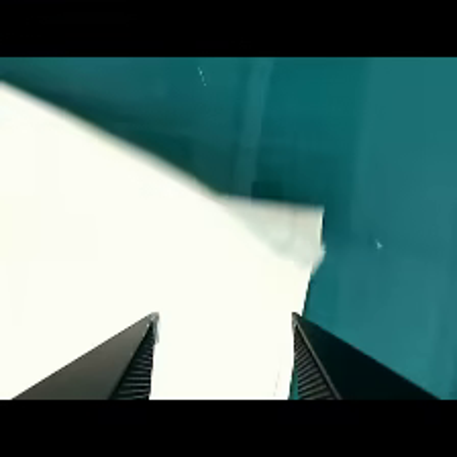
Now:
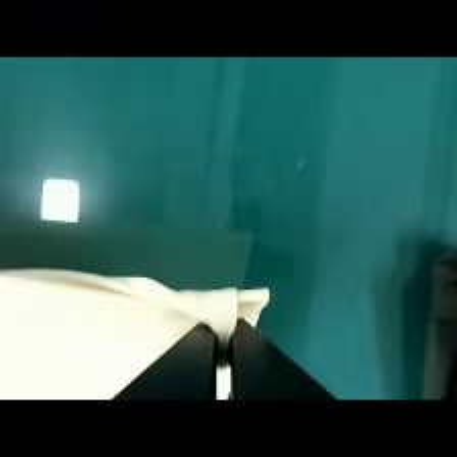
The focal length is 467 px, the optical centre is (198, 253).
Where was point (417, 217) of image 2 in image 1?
out of view
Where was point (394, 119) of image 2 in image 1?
out of view
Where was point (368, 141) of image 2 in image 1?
out of view
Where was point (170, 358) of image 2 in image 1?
on the gripper
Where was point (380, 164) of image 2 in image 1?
out of view
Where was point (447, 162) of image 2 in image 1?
out of view
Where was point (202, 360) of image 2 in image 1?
on the gripper
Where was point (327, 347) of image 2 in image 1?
out of view
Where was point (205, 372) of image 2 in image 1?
on the gripper
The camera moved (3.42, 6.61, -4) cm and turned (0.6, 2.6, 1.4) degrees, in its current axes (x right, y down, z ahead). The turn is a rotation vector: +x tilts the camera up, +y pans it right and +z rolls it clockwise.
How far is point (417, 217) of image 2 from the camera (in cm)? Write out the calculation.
Same point in image 1: out of view, so can't triangulate
Depth by eye ≈ 34.4 cm
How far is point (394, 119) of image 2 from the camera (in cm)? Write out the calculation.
Same point in image 1: out of view, so can't triangulate
Depth by eye ≈ 34.3 cm
